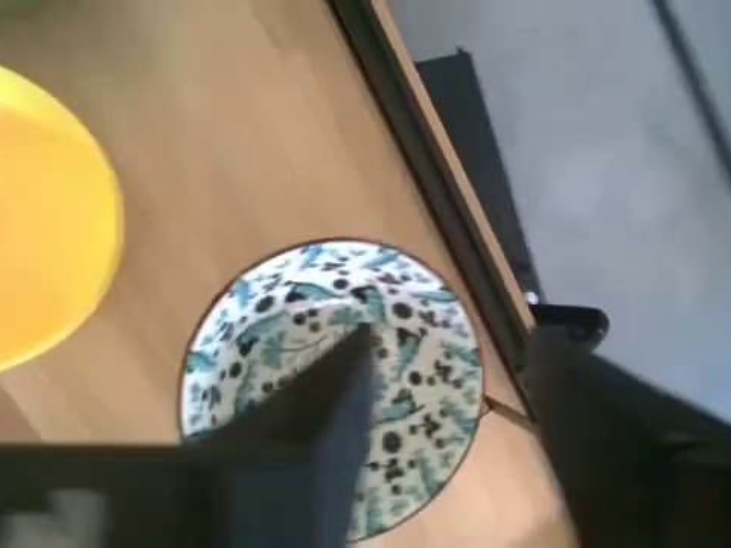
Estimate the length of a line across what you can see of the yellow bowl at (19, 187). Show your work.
Physical size ≈ 12.0 cm
Edges: (21, 76), (21, 361)
Size in the image = 361 - 76 = 285 px
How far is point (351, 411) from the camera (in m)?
0.080
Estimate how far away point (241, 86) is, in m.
0.312
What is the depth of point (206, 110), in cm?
30.6
